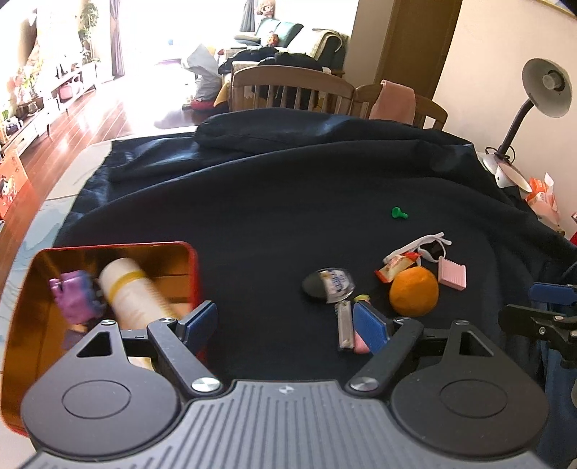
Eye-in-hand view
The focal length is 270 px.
farther from camera (the surface at x=444, y=191 vs the dark round disc at x=326, y=285):
The surface at x=444, y=191.
measured depth of the red wrapper at x=395, y=266:
11 inches.
d(the white bottle at x=135, y=294, the red wrapper at x=395, y=266):
10 inches.
straight-line distance the pink ribbed block at x=452, y=273 to the dark round disc at x=326, y=285:
7 inches.
the white bottle at x=135, y=294 distance to camera:
8 inches.
camera depth of the pink ribbed block at x=452, y=273:
12 inches.
distance camera to the green peg at x=399, y=214:
15 inches.
extra depth of the surface at x=202, y=62 over the surface at x=477, y=105:
42 inches.
